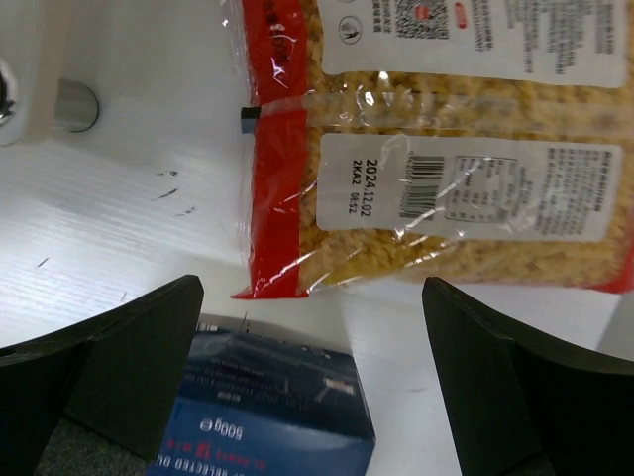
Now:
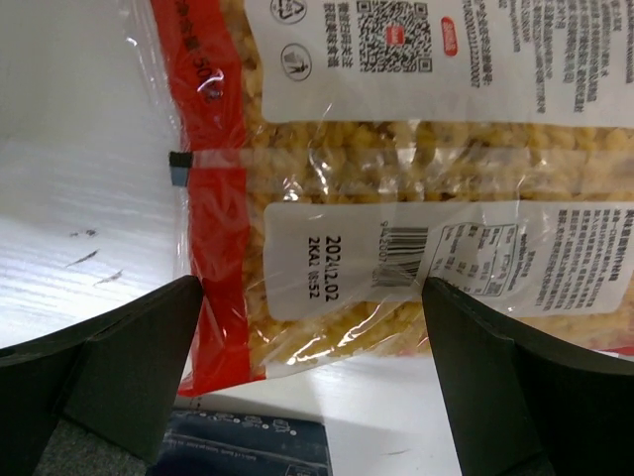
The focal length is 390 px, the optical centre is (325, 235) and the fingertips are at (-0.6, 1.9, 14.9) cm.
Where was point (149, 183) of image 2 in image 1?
[223, 133]
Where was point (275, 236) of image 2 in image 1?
[328, 157]
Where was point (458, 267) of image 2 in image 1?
[472, 198]
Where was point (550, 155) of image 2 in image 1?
[539, 105]
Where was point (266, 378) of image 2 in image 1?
[309, 296]
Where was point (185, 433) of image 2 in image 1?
[240, 342]
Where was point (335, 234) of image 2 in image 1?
[373, 158]
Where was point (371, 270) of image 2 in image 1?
[400, 193]
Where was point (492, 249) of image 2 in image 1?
[498, 178]
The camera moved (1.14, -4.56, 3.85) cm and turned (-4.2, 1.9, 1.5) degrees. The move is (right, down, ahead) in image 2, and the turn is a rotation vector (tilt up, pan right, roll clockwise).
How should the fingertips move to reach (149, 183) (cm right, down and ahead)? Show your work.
Same point in image 1: (223, 133)
Lens distortion: small
Corrected for the turn = (223, 133) rotated by (4.2, -1.9, -1.5) degrees = (204, 104)
Disparity in y = 104 - 183 = -79 px
Pixels from centre = 104 - 235 = -131 px
Depth = (focal length * move down - pixels from centre * move ahead) / disparity = (390 * (-4.56) - (-131) * 3.85) / (-79) = (-1778.4 - (-504.35)) / (-79) = -1274.05 / (-79) = 16.1 cm
Right of the camera = (x - centre x) * depth / focal length = (149 - 325) * 16.1 / 390 = -7.3 cm
Down from the camera = (y - centre y) * depth / focal length = (183 - 235) * 16.1 / 390 = -2.1 cm
Offset = (right, down, depth) - fingertips = (-7.3, -2.1, 16.1) - (-0.6, 1.9, 14.9) = (-6.7, -4.0, 1.2) cm
Between the fingers? no
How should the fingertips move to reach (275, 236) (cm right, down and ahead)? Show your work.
Same point in image 1: (328, 157)
Lens distortion: small
Corrected for the turn = (328, 157) rotated by (4.2, -1.9, -1.5) degrees = (313, 127)
Disparity in y = 127 - 236 = -109 px
Pixels from centre = 127 - 235 = -108 px
Depth = (focal length * move down - pixels from centre * move ahead) / disparity = (390 * (-4.56) - (-108) * 3.85) / (-109) = (-1778.4 - (-415.8)) / (-109) = -1362.6 / (-109) = 12.5 cm
Right of the camera = (x - centre x) * depth / focal length = (275 - 325) * 12.5 / 390 = -1.6 cm
Down from the camera = (y - centre y) * depth / focal length = (236 - 235) * 12.5 / 390 = 0.0 cm
Offset = (right, down, depth) - fingertips = (-1.6, 0.0, 12.5) - (-0.6, 1.9, 14.9) = (-1.0, -1.9, -2.4) cm
Between the fingers? no
